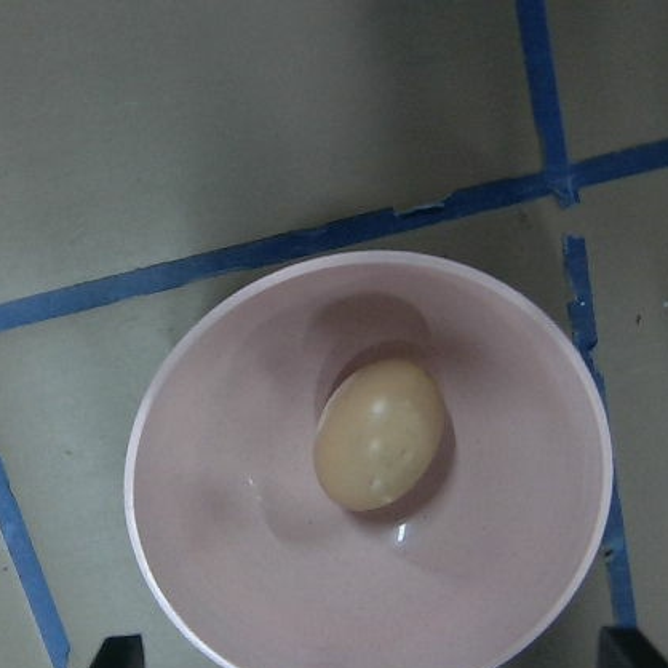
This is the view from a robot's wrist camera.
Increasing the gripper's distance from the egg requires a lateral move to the left.
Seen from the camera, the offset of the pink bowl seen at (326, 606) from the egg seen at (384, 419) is 0.02 metres left, 0.06 metres down and 0.01 metres forward.
